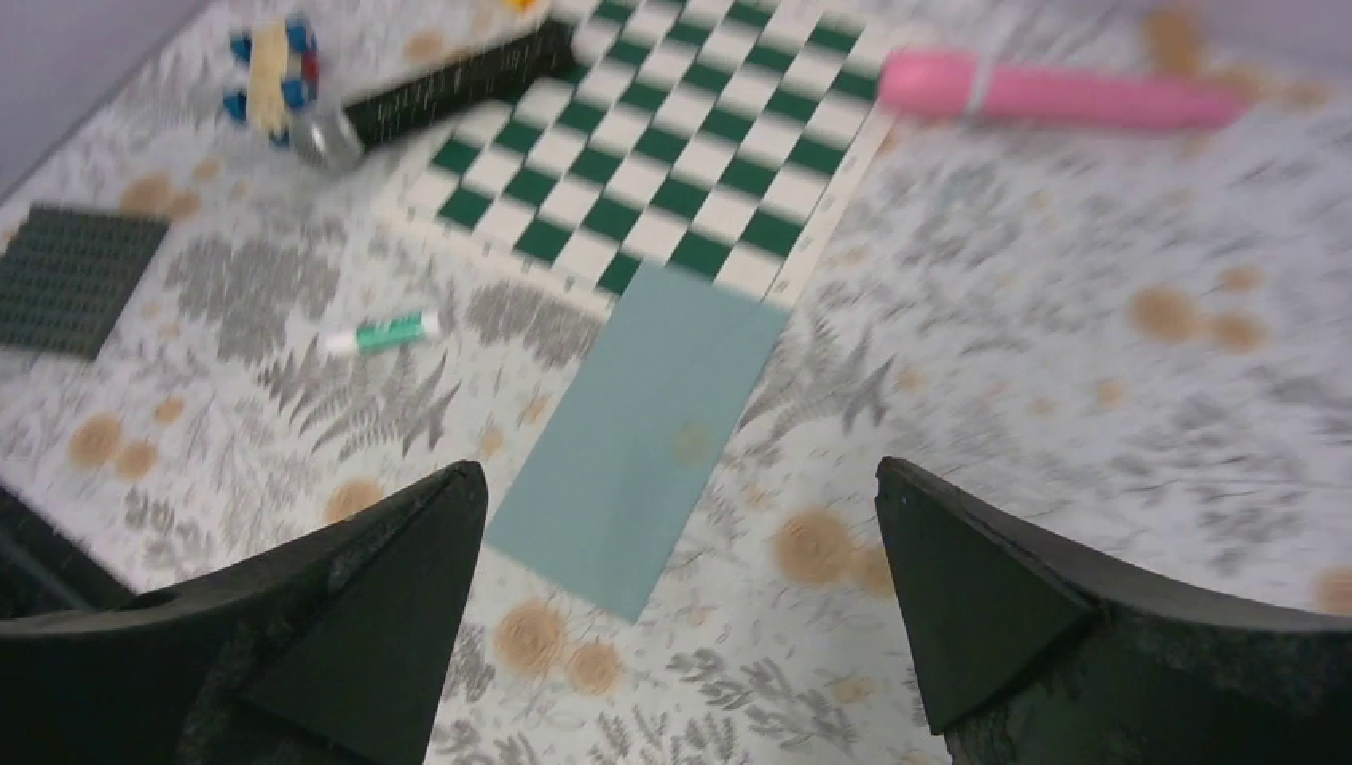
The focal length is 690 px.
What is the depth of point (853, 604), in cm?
38.4
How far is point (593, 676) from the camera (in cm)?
38.6
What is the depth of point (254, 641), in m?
0.071
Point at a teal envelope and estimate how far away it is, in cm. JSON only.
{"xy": [603, 494], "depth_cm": 42.5}
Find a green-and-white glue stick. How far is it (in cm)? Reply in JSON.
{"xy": [410, 327], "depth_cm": 48.4}
